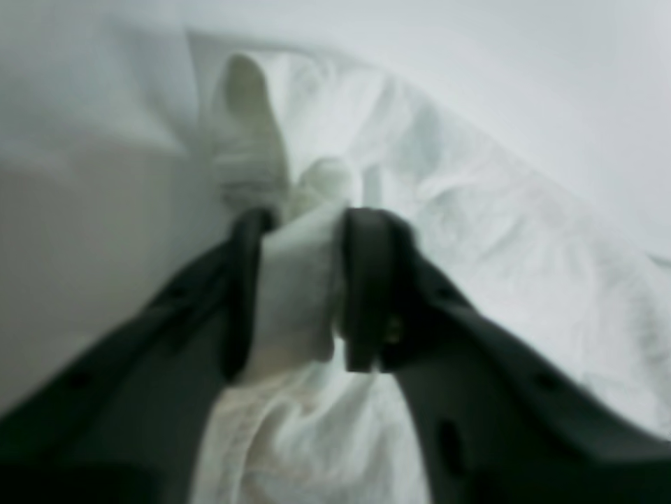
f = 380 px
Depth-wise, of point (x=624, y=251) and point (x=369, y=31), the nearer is point (x=369, y=31).
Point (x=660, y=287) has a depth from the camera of 199 millimetres.
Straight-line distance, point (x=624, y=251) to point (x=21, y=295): 243 millimetres.
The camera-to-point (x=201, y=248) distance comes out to 111 millimetres.
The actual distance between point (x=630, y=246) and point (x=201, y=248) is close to 206 millimetres.
